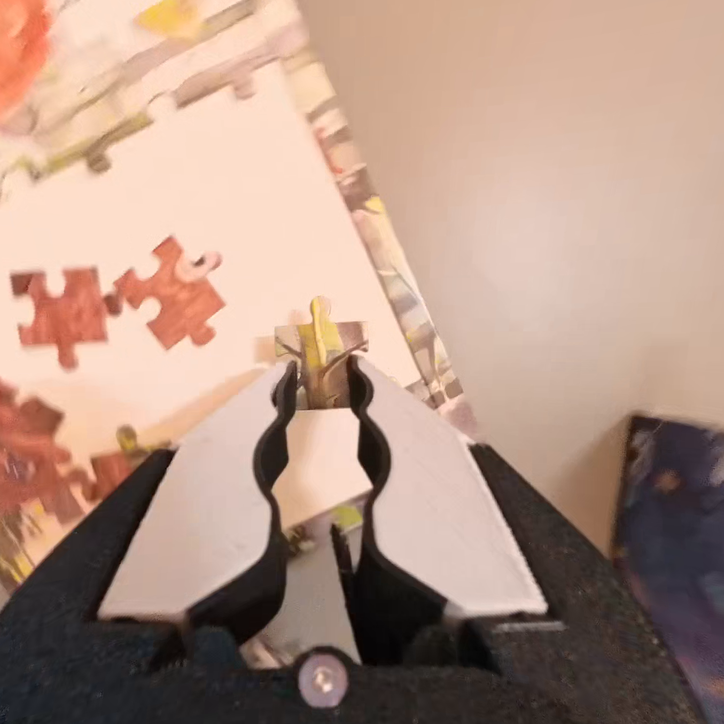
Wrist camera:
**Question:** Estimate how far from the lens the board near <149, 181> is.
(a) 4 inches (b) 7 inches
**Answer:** b

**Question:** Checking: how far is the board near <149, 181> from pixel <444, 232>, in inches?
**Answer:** 5 inches.

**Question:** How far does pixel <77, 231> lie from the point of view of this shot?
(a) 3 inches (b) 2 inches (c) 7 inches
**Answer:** c

